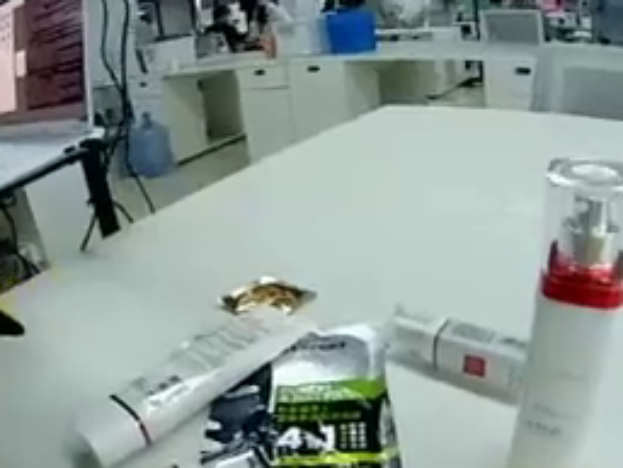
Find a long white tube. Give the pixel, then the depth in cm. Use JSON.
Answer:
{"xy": [190, 381], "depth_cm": 30.8}

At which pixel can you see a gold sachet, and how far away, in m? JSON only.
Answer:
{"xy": [270, 294], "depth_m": 0.449}

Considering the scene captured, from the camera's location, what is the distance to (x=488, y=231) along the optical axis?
516mm

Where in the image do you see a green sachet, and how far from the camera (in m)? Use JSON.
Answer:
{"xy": [328, 432], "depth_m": 0.285}

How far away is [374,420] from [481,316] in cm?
13.9

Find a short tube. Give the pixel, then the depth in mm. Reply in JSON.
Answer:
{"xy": [466, 347], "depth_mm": 310}

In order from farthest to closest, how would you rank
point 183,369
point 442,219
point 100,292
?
point 442,219, point 100,292, point 183,369

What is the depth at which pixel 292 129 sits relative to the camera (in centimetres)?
291.9

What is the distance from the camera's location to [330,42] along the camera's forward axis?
2.91 meters

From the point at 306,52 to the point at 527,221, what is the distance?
103.14 inches

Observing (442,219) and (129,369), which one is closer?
(129,369)

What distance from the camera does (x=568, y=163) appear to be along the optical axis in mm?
186

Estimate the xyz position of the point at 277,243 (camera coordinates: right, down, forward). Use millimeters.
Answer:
(-37, 10, 549)

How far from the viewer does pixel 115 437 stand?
26.7cm

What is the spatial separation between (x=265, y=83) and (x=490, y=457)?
9.406ft

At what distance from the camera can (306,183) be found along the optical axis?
0.73 metres

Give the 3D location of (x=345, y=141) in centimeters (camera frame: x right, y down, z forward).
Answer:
(6.4, -17.1, 93.6)

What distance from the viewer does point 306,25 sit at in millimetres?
2845

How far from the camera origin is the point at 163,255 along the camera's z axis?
22.06 inches

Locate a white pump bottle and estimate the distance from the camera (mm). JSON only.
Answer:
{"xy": [570, 333], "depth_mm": 181}

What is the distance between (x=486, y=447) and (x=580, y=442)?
69 mm

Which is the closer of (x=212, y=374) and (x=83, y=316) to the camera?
(x=212, y=374)
